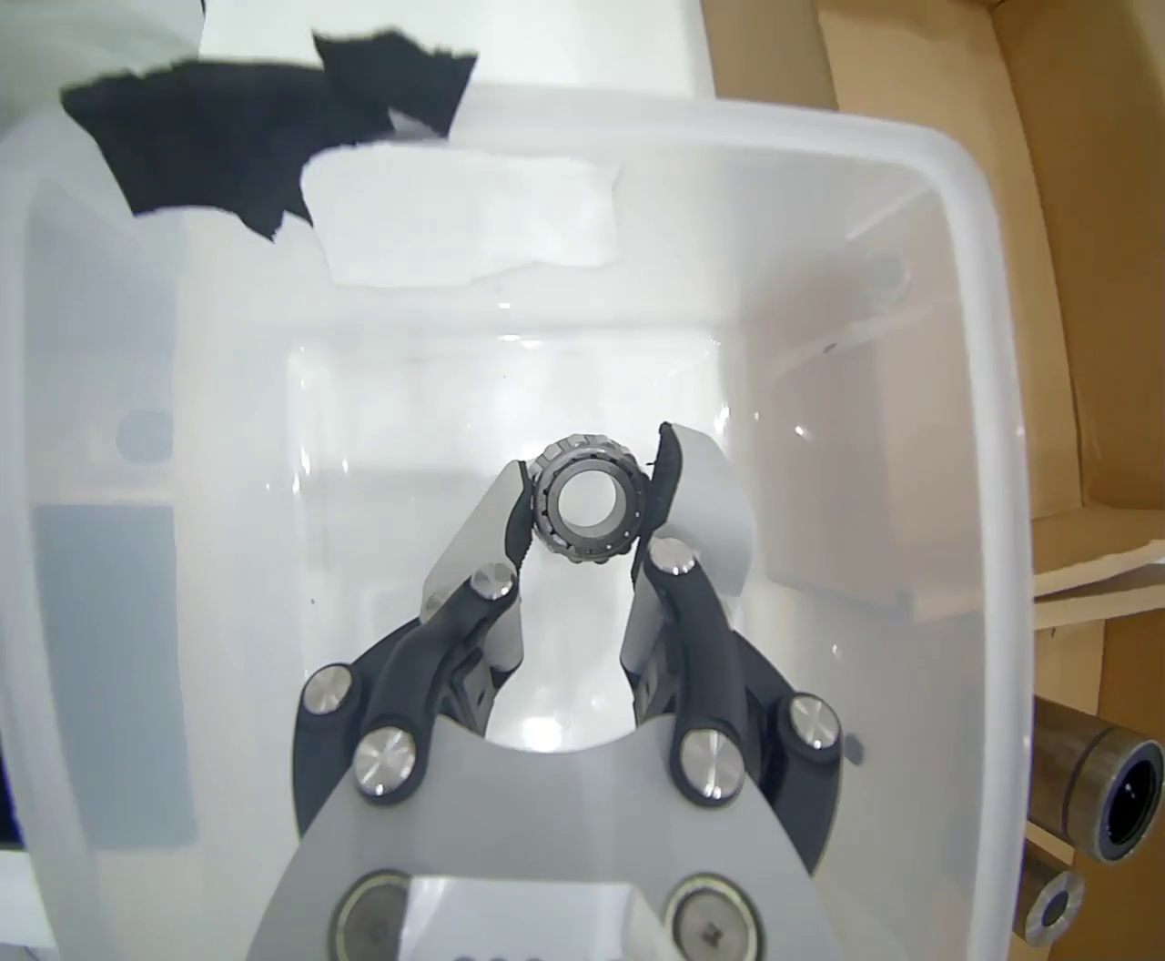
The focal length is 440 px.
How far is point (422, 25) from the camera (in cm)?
16.8
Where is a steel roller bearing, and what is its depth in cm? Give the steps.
Pixel: (576, 455)
Endpoints: (587, 434), (587, 561)
Span in the image = 561 − 434 = 127 px
Physical span ≈ 3.6 cm
Depth = focal length × physical span ÷ span in the image = 440 × 3.6 ÷ 127 = 12.5 cm
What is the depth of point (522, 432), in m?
0.168
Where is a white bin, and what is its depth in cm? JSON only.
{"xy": [803, 295], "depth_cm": 13.5}
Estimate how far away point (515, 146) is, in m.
0.079
